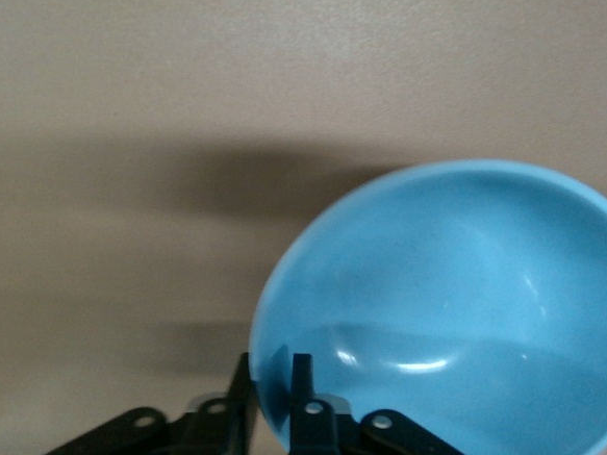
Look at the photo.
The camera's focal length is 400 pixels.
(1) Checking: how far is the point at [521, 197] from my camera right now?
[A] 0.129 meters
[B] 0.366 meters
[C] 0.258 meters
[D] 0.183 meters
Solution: A
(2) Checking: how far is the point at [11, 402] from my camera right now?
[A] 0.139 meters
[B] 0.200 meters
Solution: B
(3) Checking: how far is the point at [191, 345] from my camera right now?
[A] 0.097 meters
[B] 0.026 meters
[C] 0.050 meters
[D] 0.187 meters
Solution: D
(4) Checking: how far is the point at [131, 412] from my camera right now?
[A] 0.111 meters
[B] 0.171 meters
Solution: A
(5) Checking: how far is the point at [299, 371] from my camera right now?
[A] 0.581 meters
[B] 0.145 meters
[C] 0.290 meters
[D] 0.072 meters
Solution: B
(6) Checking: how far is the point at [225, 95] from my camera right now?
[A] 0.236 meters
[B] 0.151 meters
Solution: B
